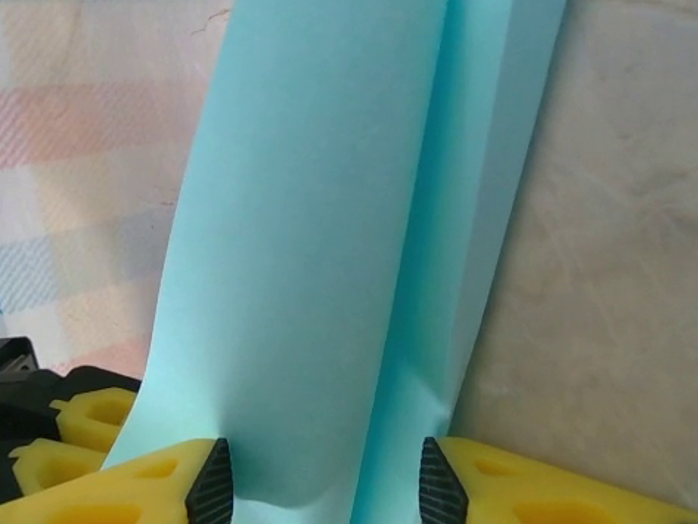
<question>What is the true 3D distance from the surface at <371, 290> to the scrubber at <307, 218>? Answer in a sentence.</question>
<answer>I can't spot any scrubber.</answer>
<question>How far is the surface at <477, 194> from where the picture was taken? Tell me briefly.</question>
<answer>About 7.5 centimetres from the camera.</answer>
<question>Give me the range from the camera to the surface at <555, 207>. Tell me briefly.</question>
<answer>7.1 centimetres.</answer>
